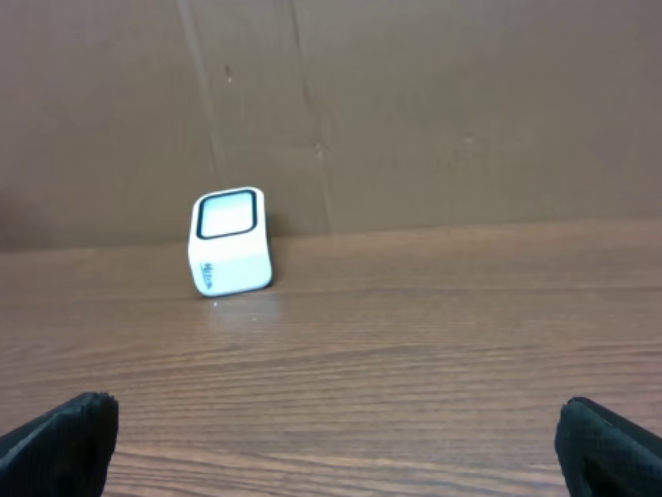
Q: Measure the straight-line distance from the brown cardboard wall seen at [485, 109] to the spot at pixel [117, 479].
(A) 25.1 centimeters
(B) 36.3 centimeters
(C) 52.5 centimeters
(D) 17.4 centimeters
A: (C)
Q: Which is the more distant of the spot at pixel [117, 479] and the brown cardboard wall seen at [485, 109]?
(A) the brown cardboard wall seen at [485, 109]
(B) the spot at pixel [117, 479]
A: (A)
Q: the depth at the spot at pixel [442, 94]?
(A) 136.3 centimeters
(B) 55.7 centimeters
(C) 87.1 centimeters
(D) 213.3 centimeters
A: (B)
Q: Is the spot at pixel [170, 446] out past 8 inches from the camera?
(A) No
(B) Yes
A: (B)
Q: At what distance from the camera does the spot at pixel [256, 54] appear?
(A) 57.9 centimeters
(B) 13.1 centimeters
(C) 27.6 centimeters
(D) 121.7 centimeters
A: (A)
